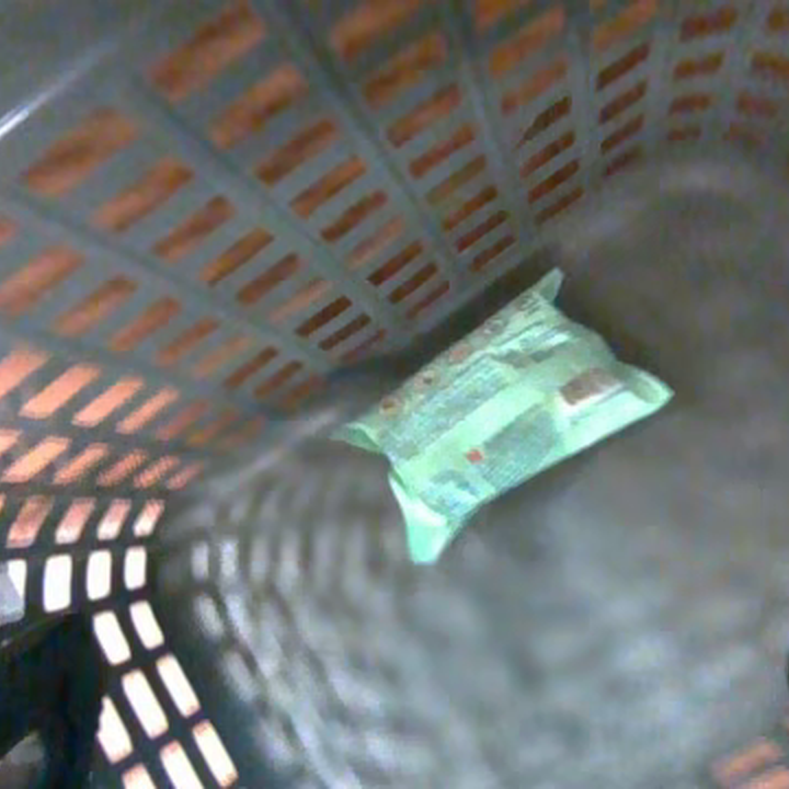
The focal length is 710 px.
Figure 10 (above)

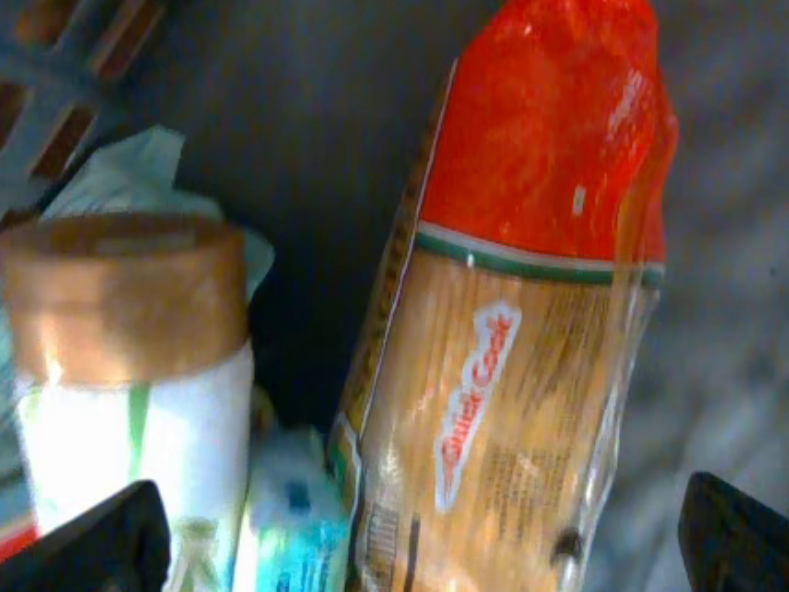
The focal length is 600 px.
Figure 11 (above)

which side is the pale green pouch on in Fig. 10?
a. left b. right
b.
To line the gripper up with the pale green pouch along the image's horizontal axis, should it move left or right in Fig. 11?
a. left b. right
a.
